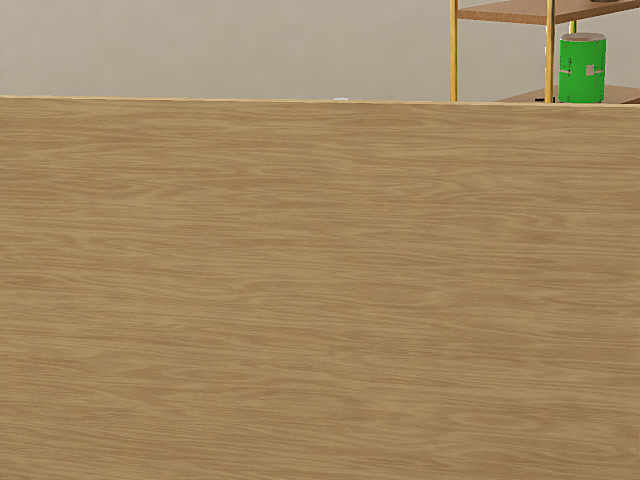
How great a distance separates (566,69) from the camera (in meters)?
1.883

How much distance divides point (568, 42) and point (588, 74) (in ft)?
0.200

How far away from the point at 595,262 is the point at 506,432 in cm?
28.4

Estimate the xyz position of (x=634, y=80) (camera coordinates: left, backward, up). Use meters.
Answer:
(-1.284, -4.727, 0.651)

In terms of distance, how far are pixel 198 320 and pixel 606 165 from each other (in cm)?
62.9

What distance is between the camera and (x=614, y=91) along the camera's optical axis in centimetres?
199.9

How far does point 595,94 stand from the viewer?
6.180 ft

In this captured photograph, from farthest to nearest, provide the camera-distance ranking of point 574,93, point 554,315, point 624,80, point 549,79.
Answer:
point 624,80, point 574,93, point 549,79, point 554,315

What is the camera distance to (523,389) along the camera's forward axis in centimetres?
161.3

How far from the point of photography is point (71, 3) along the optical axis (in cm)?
615.9

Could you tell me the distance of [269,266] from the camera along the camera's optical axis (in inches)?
65.14

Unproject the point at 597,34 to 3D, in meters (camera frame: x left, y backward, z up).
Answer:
(-0.453, -1.892, 0.336)

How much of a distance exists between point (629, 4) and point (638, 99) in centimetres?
16.7

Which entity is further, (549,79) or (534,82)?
(534,82)

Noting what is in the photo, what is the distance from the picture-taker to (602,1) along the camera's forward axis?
72.95 inches

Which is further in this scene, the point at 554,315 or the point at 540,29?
the point at 540,29

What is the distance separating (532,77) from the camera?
16.236ft

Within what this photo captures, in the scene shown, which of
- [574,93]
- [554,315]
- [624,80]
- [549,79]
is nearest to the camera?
[554,315]

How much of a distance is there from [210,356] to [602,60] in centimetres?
79.0

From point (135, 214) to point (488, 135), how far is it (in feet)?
1.726

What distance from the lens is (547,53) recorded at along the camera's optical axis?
172.0 cm

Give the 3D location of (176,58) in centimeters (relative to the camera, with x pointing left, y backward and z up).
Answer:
(73.1, -590.1, 92.5)
